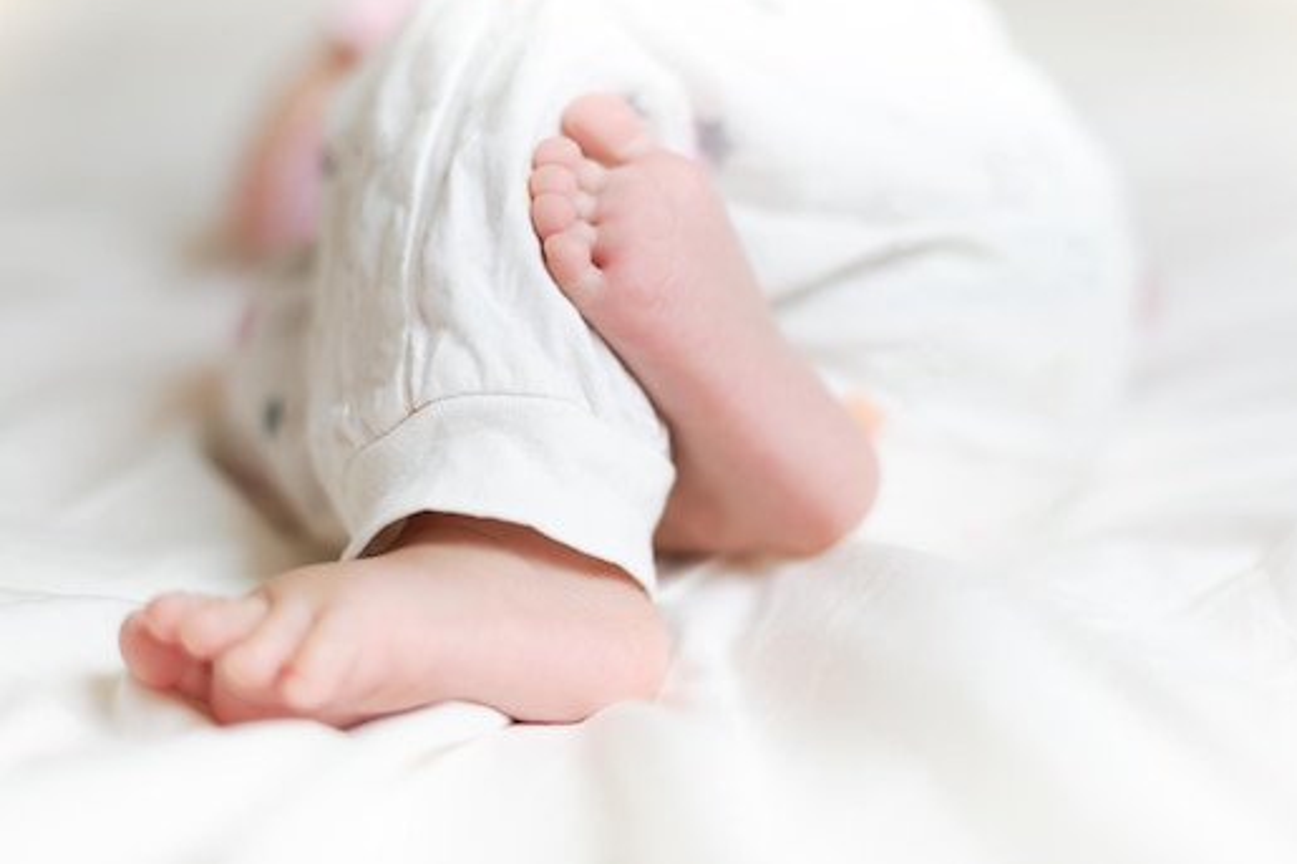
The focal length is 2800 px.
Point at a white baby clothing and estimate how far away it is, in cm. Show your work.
Position in the image: (807, 175)
Endpoints: (255, 326), (1109, 175)
Apparent span = √((1109 - 255)² + (326 - 175)²) = 867 px
Actual span ≈ 16.5 cm
Depth = focal length · actual span / apparent span = 2800 · 16.5 / 867 = 53.3 cm
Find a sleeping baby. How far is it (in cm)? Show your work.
Position in the image: (620, 293)
Endpoints: (129, 656), (991, 21)
Apparent span = √((991 - 129)² + (656 - 21)²) = 1071 px
Actual span ≈ 19.3 cm
Depth = focal length · actual span / apparent span = 2800 · 19.3 / 1071 = 50.5 cm
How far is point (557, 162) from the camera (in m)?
0.482
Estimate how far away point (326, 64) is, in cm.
75.2
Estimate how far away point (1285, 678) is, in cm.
45.5
